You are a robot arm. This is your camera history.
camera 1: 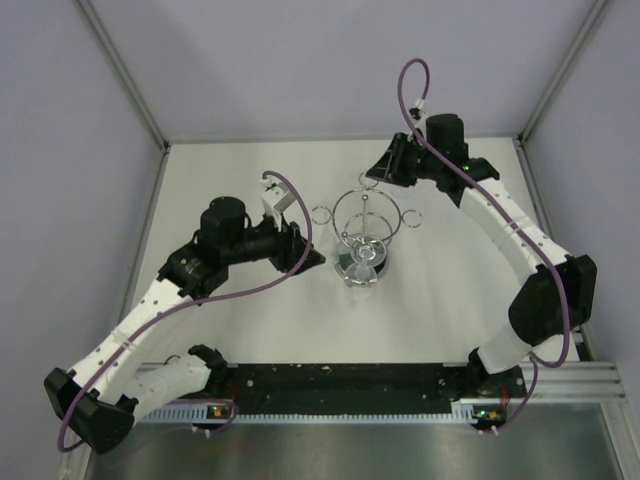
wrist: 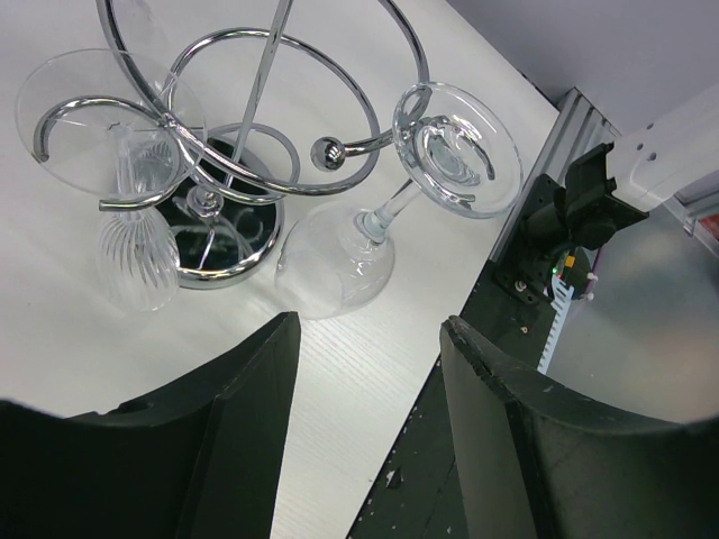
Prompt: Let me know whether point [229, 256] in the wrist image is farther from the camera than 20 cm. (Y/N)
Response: Y.

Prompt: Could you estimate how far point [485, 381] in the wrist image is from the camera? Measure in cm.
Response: 9.1

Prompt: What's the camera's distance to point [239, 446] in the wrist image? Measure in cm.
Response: 8.6

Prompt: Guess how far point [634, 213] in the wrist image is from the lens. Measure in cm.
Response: 43.0

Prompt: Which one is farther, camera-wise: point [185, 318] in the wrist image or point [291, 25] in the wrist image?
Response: point [291, 25] in the wrist image

